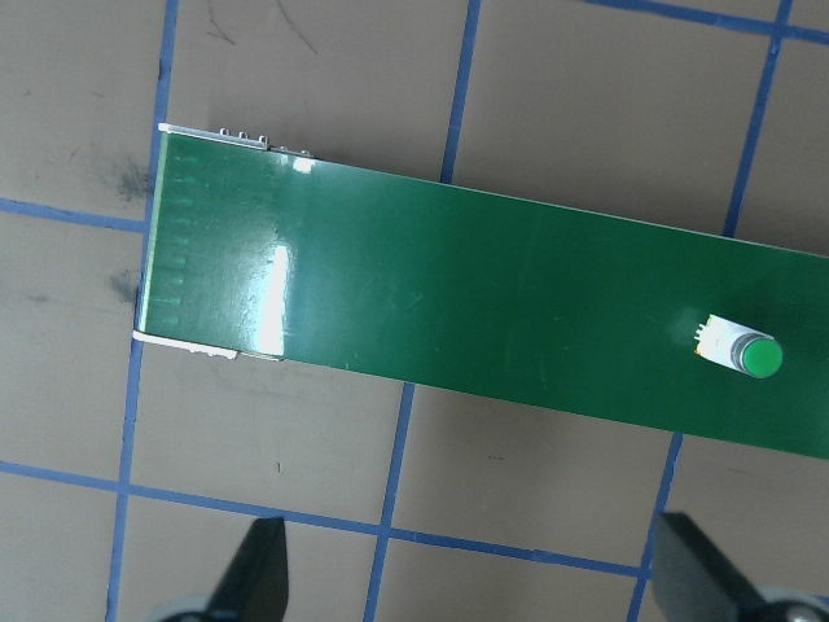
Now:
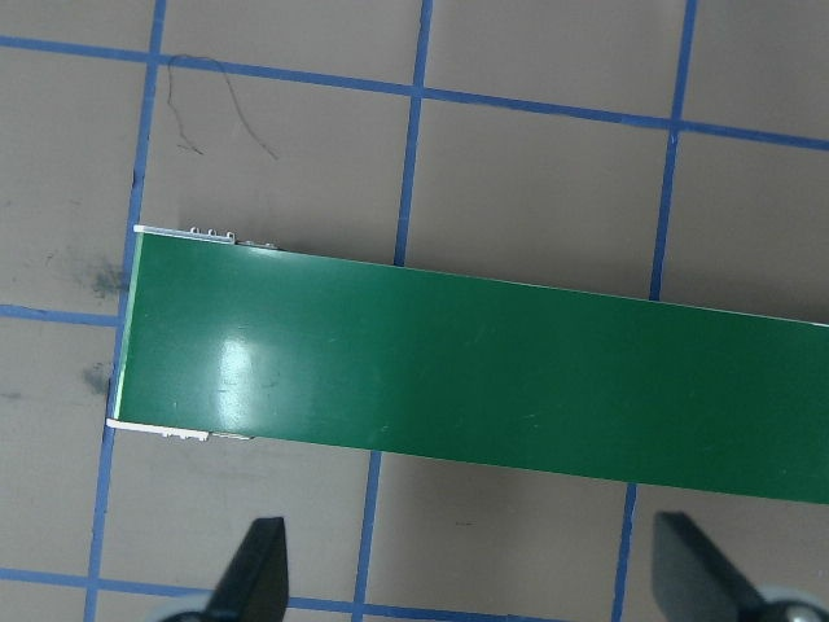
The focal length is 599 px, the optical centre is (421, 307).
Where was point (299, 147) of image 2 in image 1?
[341, 39]
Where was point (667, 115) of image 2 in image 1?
[771, 19]
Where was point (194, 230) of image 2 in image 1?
[224, 131]
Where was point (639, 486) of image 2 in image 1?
[684, 434]
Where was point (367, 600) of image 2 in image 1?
[393, 524]
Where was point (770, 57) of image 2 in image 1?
out of view
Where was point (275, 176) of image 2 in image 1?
[313, 73]
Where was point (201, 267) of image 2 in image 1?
[230, 174]
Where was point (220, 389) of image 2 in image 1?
[249, 307]
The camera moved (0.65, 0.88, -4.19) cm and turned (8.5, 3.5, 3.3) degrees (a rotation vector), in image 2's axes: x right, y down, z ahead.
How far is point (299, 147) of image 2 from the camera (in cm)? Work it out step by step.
Match in image 1: (341, 39)
Lens distortion: small
With the camera's turn undone = (341, 39) rotated by (-8.5, -3.5, -3.3) degrees = (296, 143)
Shift in y = 143 - 147 = -4 px, too small to triangulate
Depth ≈ 54.9 cm
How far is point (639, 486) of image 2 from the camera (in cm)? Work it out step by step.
Match in image 1: (684, 434)
Lens distortion: small
With the camera's turn undone = (684, 434) rotated by (-8.5, -3.5, -3.3) degrees = (661, 511)
Shift in y = 511 - 486 = 25 px
Pixels from centre = 511 - 307 = 204 px
Depth = (focal length × move down - pixels from centre × move ahead) / shift = (599 × 0.88 - 204 × (-4.19)) / 25 = (527.12 - (-854.76)) / 25 = 1381.88 / 25 = 55.3 cm
